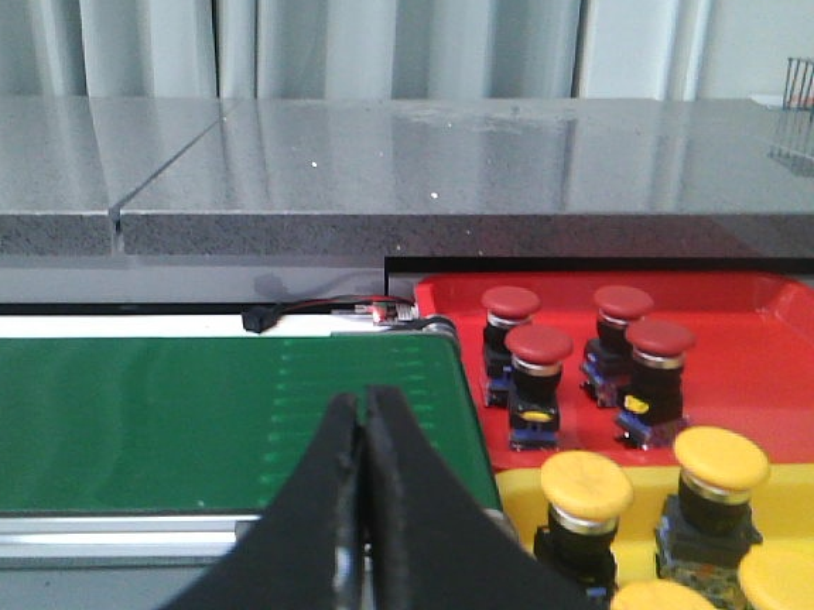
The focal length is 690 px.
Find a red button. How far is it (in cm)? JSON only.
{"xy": [541, 345], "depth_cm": 39.9}
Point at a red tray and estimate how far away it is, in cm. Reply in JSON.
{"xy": [749, 369], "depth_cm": 52.0}
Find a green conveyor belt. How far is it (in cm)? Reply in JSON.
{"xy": [194, 425], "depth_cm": 34.1}
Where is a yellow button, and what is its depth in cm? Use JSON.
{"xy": [582, 483], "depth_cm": 28.6}
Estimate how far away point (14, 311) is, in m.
0.616
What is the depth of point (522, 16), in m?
1.125
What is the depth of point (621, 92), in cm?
113.0
